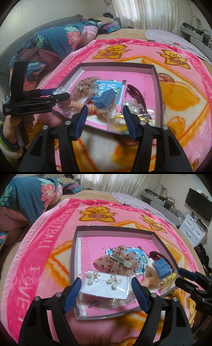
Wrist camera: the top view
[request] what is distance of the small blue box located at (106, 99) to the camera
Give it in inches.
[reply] It's about 5.7 in away.
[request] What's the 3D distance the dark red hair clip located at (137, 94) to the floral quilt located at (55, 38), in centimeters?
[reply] My estimate is 55.3 cm.
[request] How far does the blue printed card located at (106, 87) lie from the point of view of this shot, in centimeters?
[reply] It's about 24.8 cm away.
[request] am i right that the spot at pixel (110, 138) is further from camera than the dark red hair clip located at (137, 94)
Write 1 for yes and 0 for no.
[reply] 0
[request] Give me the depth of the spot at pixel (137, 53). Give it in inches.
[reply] Close to 15.0 in.
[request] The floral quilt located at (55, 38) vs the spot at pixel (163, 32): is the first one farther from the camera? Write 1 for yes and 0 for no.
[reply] 0
